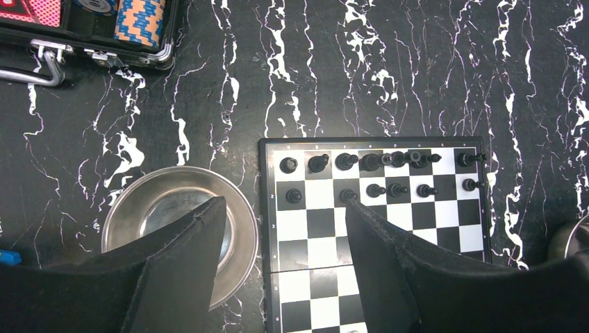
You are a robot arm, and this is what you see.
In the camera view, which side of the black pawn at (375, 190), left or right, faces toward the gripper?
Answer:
left
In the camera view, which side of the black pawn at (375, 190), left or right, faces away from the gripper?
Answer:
right
